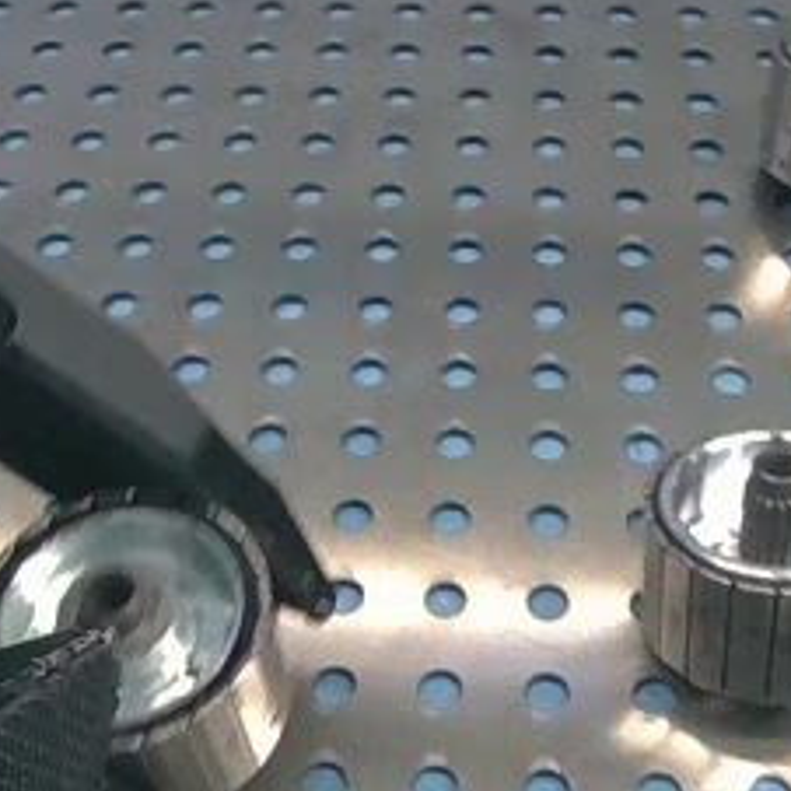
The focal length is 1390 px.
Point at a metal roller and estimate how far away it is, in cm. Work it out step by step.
Location: (778, 533)
Opposite edges: (762, 701), (788, 432)
Size in the image = sqrt((788 - 762)**2 + (701 - 432)**2) = 270 px
Real size ~ 3.7 cm
Distance from the camera = focal length * real size / size in the image = 1390 * 3.7 / 270 = 19.0 cm
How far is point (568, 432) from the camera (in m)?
0.233
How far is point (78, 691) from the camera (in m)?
0.096
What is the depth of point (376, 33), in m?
0.305
